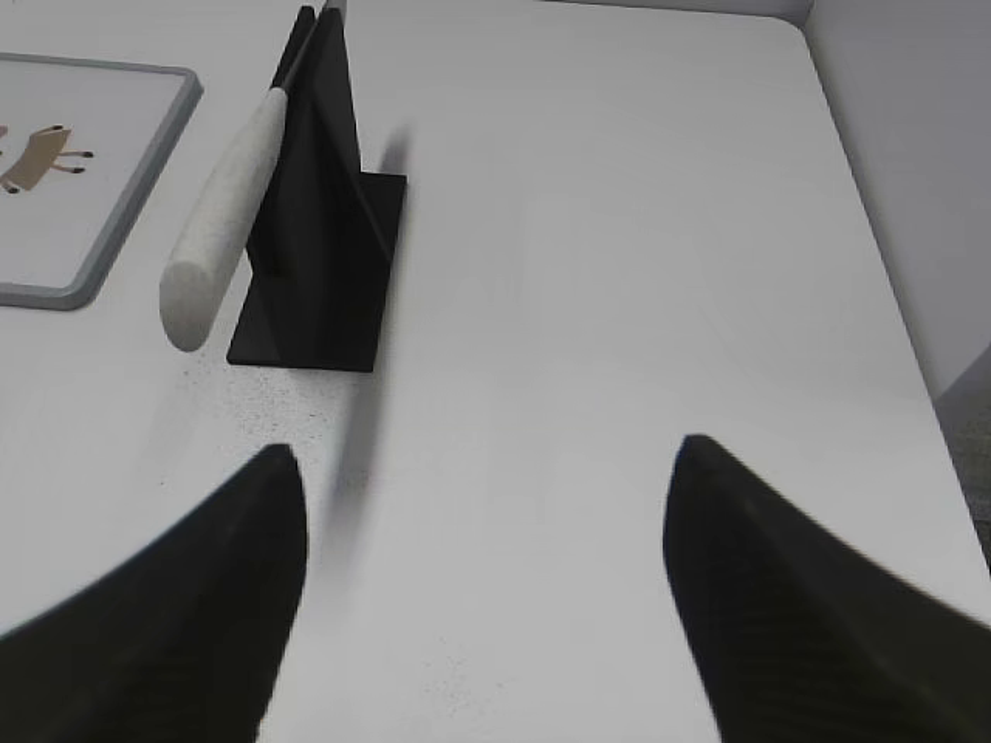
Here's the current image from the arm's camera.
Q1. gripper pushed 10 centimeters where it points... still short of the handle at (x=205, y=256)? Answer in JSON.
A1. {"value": true}

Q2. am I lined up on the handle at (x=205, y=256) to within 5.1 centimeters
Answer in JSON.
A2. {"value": false}

